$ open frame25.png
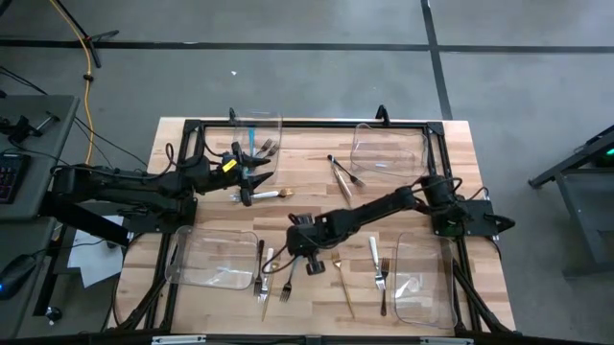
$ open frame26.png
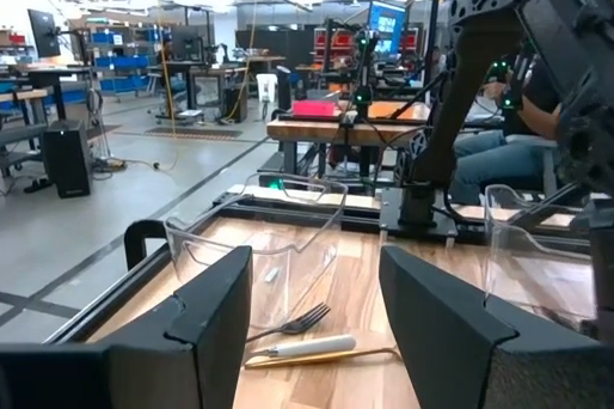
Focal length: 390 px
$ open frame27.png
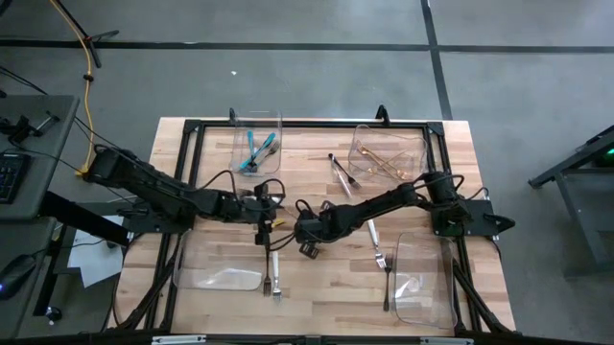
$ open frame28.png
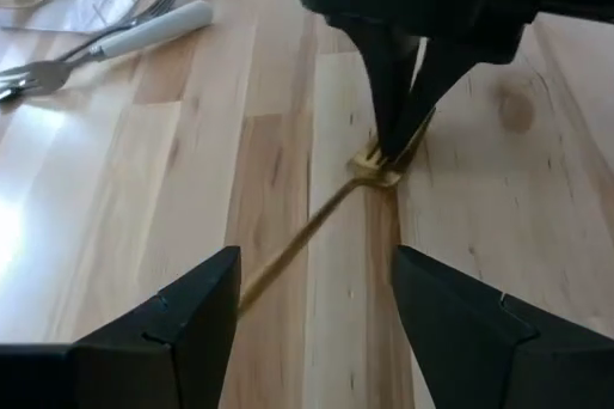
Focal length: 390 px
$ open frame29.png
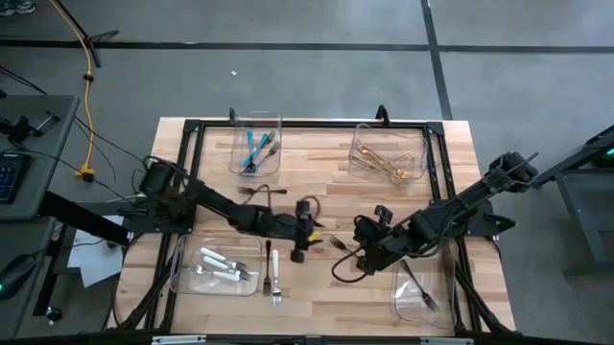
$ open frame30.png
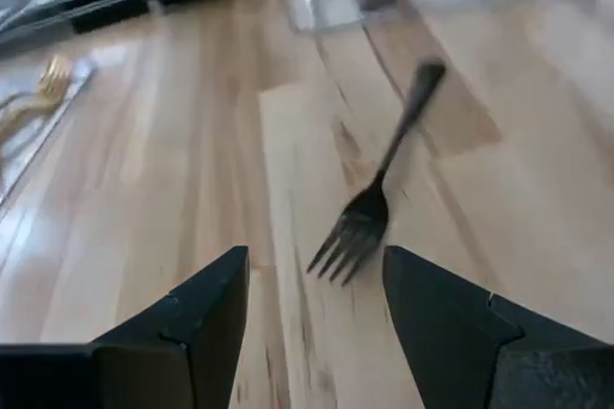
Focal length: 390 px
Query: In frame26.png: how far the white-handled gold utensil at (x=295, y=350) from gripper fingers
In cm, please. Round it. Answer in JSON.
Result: {"value_cm": 33}
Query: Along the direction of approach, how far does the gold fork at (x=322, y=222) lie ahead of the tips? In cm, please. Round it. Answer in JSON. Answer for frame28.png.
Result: {"value_cm": 8}
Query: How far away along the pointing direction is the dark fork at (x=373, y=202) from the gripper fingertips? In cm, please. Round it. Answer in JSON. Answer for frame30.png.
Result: {"value_cm": 9}
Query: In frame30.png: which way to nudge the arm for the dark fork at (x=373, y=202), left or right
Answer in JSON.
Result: {"value": "right"}
